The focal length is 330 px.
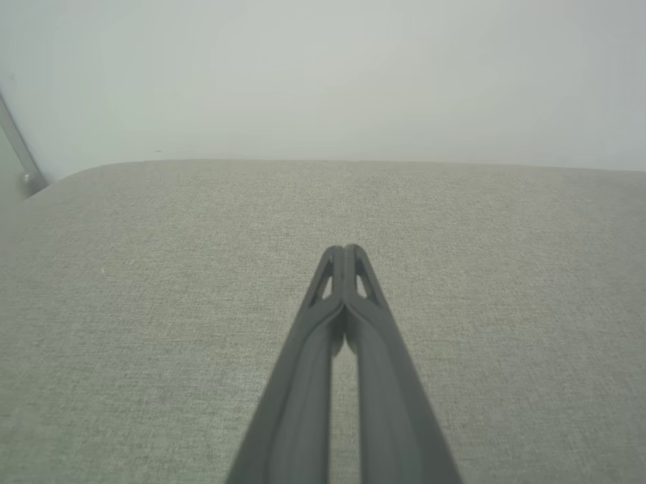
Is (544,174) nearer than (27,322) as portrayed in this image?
No

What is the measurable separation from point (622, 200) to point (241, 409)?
17.64 inches

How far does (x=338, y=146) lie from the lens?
0.657m

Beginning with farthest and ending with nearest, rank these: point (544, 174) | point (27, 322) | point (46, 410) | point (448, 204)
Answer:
1. point (544, 174)
2. point (448, 204)
3. point (27, 322)
4. point (46, 410)

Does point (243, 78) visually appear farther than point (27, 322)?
Yes

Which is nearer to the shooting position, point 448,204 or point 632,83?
point 448,204

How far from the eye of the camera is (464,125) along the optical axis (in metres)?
0.610

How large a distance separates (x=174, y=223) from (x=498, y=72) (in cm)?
58.6

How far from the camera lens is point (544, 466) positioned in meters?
0.155

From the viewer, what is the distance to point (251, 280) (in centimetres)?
26.2

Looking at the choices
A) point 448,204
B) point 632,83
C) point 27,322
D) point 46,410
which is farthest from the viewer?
point 632,83

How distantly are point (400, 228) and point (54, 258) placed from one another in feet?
1.002

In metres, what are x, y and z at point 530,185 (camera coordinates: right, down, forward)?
(0.258, -0.070, 0.381)

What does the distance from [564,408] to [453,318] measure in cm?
8.1

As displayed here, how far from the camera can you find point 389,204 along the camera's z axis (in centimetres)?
34.6

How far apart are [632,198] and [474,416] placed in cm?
36.8

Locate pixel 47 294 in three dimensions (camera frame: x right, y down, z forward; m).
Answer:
(-0.206, 0.040, 0.263)

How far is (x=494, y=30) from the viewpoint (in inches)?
20.19

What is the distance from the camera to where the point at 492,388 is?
7.31 inches

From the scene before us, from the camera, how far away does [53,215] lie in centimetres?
36.7

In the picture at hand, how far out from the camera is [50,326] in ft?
0.783

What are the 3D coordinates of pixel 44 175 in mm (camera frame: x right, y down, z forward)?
(-615, -147, 765)

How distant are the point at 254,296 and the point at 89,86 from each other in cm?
63.8
